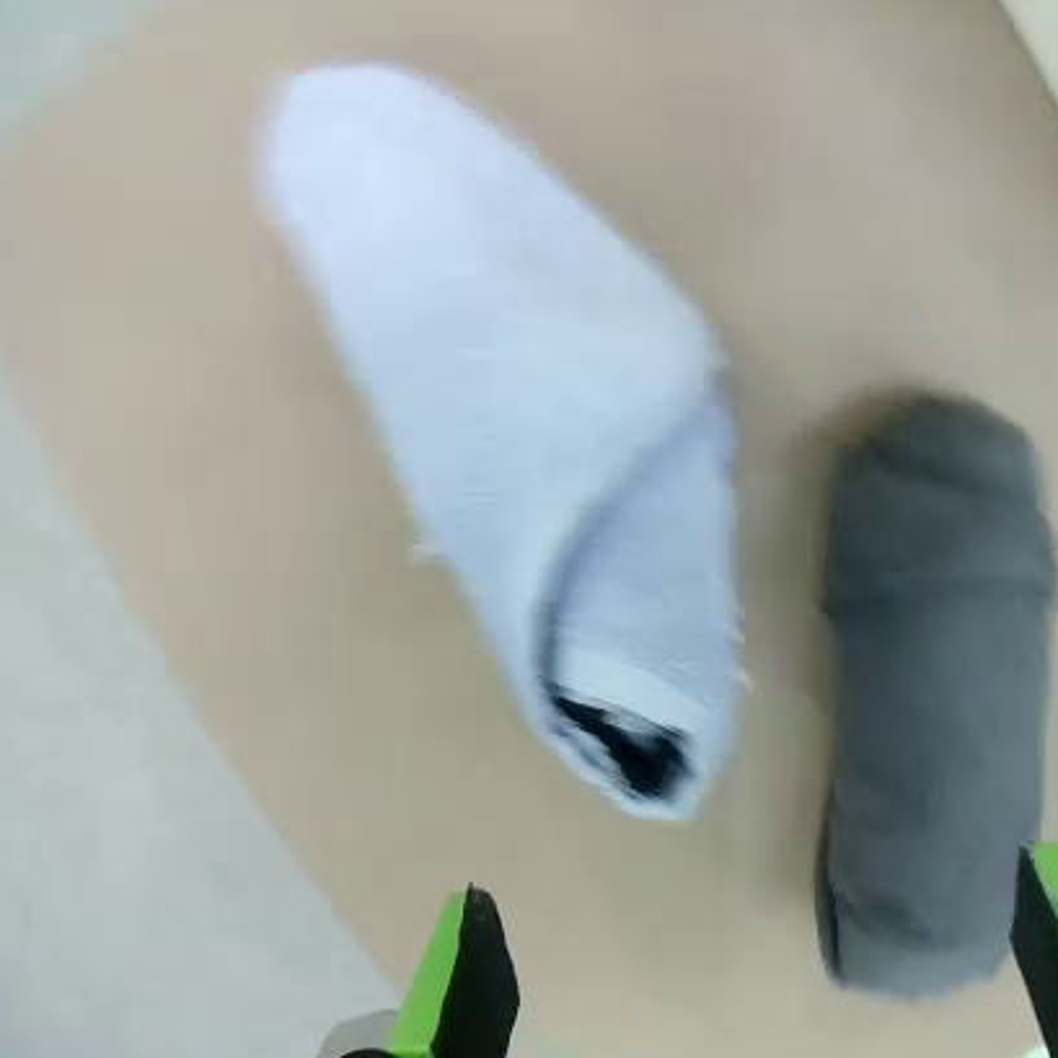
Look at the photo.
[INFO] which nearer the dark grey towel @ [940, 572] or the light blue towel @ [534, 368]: The light blue towel
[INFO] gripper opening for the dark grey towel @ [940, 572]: 6.8 centimeters
